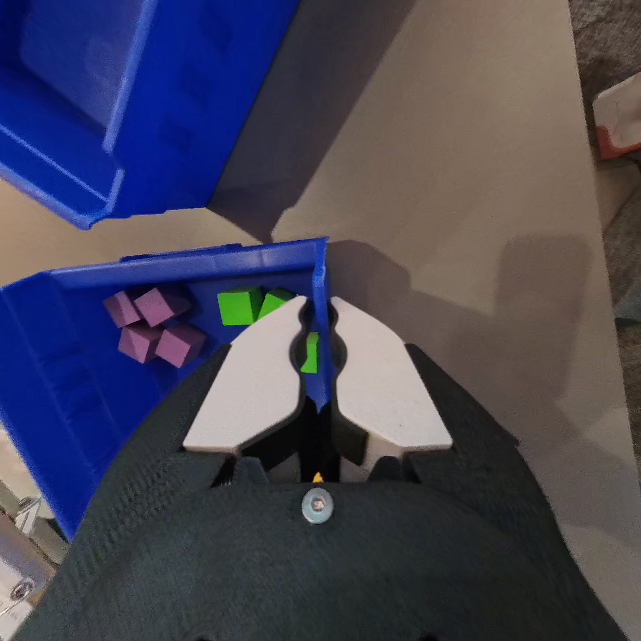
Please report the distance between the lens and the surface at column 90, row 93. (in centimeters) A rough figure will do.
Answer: 19cm
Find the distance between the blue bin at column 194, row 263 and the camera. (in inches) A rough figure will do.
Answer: 7in
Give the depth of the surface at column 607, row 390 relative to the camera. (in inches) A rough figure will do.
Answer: 8in
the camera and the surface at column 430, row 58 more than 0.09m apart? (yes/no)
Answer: yes
